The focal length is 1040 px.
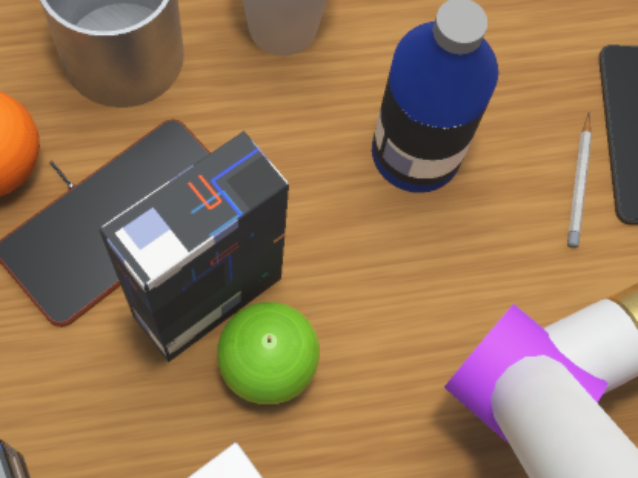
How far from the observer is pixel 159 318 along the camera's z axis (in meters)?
0.60

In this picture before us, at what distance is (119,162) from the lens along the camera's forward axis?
0.74m

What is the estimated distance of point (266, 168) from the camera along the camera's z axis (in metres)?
0.57

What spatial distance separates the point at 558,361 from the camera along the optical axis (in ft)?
1.95

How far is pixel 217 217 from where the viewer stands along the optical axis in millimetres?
555

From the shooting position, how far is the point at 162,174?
2.418 feet

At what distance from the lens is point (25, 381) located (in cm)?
69.1

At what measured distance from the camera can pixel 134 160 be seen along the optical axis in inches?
29.11
